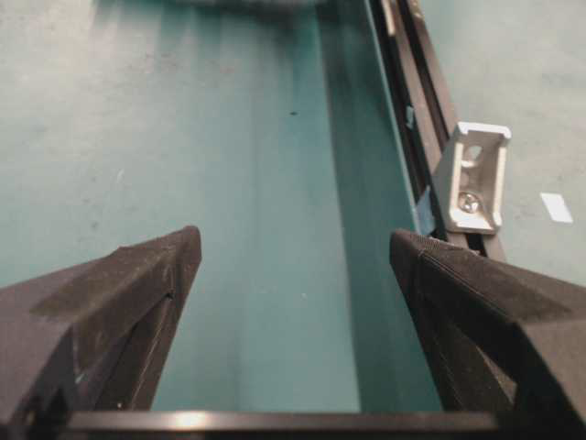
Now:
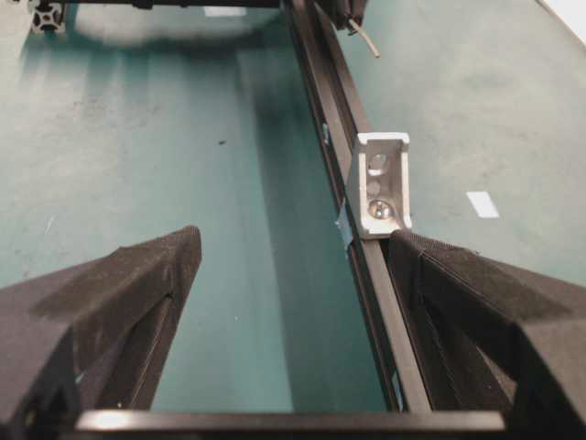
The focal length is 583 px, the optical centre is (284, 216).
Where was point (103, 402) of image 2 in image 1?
on the gripper
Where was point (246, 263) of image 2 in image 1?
[315, 240]
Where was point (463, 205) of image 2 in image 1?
[537, 206]
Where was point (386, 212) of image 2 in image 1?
[475, 206]
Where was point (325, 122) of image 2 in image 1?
[410, 105]
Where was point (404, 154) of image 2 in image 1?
[502, 149]
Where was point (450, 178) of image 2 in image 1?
[525, 176]
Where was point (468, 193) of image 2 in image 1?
[542, 195]
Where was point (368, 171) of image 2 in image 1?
[461, 162]
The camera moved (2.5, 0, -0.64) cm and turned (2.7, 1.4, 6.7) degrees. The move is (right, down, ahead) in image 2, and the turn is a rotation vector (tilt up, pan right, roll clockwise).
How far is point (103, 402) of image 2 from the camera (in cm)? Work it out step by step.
Match in image 1: it moves with the camera, so can't triangulate
Estimated depth ≈ 12.1 cm
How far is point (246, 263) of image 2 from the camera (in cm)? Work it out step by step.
Match in image 1: (315, 240)
Lens distortion: small
Without the rotation = (315, 240) rotated by (-2.7, -1.4, -6.7) degrees = (305, 265)
Shift in x = 305 − 246 = 59 px
Pixels from centre = 305 − 284 = 21 px
Depth = (focal length × move right − pixels from centre × move ahead) / shift = (583 × 2.5 − 21 × (-0.64)) / 59 = (1457.5 − (-13.44)) / 59 = 1470.94 / 59 = 24.9 cm
